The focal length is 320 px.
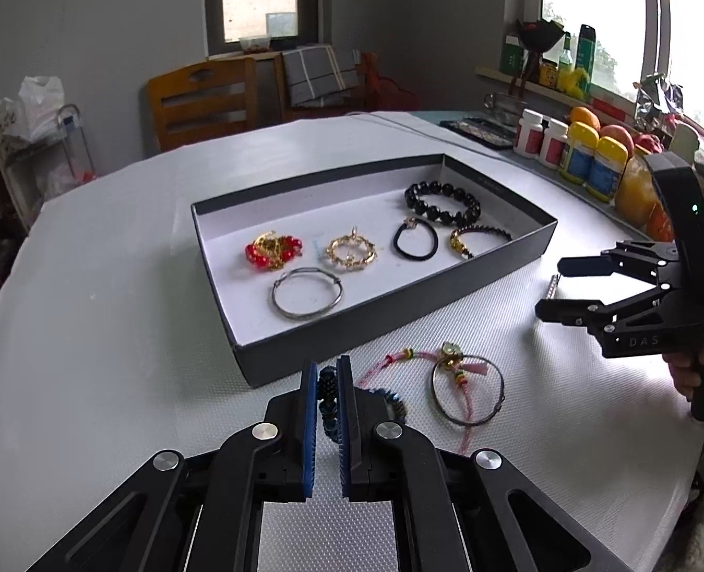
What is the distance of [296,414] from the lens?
8.6 cm

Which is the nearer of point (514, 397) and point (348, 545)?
point (348, 545)

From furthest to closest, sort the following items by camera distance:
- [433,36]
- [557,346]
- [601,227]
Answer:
[433,36] → [601,227] → [557,346]

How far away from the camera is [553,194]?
410mm

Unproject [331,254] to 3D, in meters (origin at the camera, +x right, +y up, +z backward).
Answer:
(-0.016, 0.024, -0.252)

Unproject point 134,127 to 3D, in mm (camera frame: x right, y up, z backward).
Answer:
(-819, 618, -914)

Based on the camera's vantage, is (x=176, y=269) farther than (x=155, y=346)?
Yes

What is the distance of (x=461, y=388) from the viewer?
0.18 m

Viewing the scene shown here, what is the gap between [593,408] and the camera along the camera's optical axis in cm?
16.3

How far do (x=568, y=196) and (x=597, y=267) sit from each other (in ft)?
0.89

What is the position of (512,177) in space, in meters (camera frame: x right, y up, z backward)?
(0.251, 0.166, -0.434)

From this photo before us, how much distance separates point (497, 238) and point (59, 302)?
1.411 ft

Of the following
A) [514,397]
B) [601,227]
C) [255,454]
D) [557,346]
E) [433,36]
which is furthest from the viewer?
[433,36]

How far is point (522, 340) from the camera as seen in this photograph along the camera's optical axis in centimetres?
20.6

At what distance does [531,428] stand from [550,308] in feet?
0.29

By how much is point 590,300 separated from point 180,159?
1.840ft

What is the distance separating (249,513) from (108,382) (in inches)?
7.08

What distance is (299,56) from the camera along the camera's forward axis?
3.207ft

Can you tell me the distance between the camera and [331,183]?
1.016 ft

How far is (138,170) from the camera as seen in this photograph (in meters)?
0.42

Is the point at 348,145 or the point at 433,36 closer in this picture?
the point at 348,145

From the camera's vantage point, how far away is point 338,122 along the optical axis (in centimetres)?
58.2

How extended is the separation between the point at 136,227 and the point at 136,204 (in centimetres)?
6.5
